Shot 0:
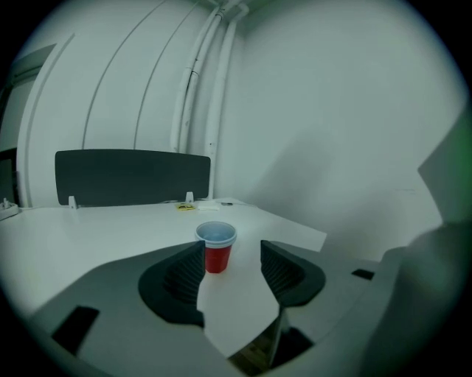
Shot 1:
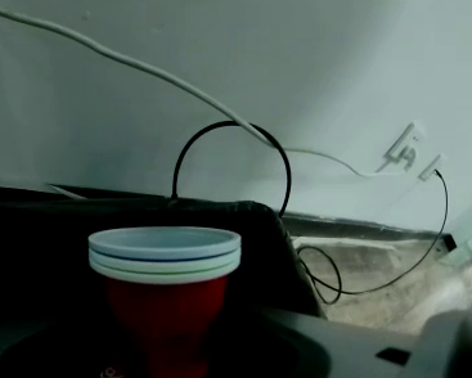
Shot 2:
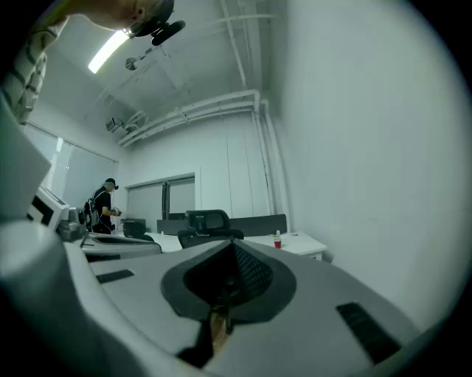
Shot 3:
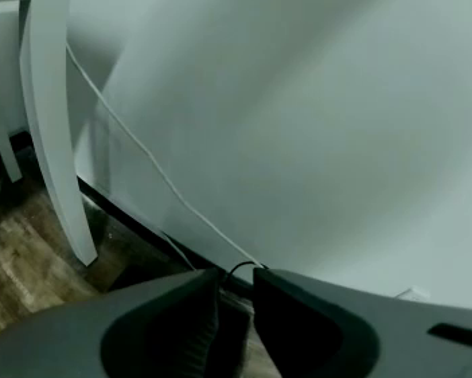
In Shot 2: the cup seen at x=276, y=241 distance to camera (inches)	34
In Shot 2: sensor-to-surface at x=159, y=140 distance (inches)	83
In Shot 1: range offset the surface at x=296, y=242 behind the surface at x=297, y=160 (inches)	9
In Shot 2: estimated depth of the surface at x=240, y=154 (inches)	67
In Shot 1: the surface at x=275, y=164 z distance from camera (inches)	15
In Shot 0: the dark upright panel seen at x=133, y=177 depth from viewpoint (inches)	15
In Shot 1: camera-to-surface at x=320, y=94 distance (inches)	11
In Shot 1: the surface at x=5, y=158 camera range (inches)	7
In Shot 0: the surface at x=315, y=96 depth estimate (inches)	16
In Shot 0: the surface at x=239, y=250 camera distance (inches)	10
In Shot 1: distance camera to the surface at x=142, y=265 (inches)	2
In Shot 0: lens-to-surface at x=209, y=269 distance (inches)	7
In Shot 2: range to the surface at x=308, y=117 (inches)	37
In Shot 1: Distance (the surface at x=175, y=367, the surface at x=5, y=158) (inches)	16
